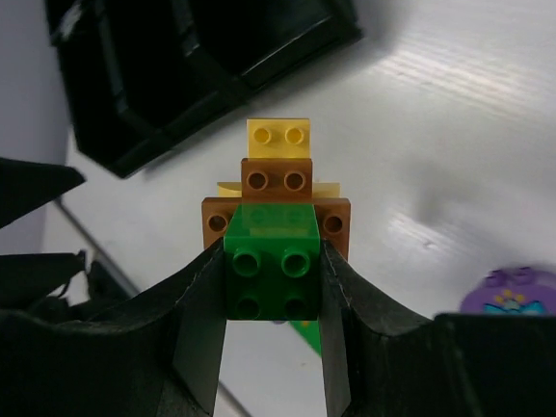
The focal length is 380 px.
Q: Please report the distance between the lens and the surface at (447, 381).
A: around 3.4 centimeters
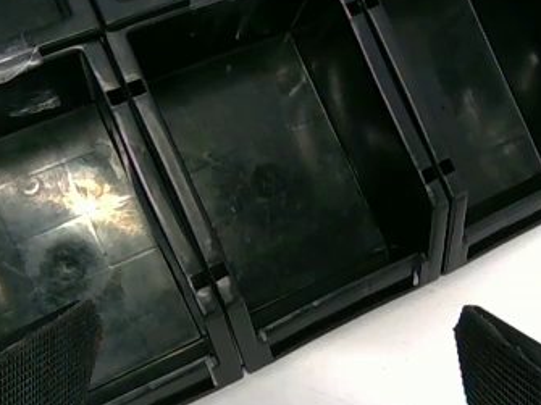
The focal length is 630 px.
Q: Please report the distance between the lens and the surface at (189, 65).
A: around 36.9 centimeters
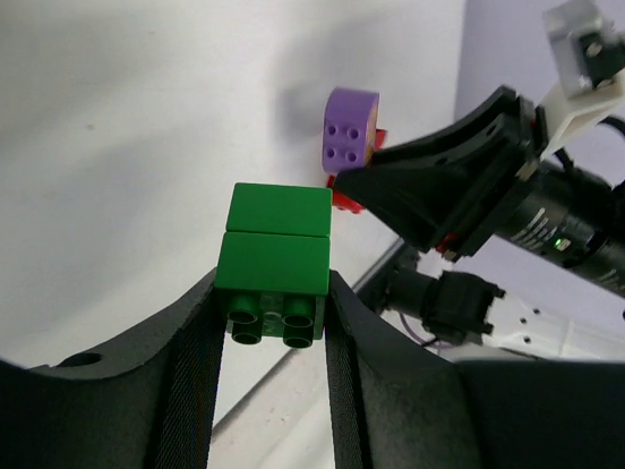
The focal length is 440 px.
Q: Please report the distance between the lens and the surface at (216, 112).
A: around 29.6 centimeters
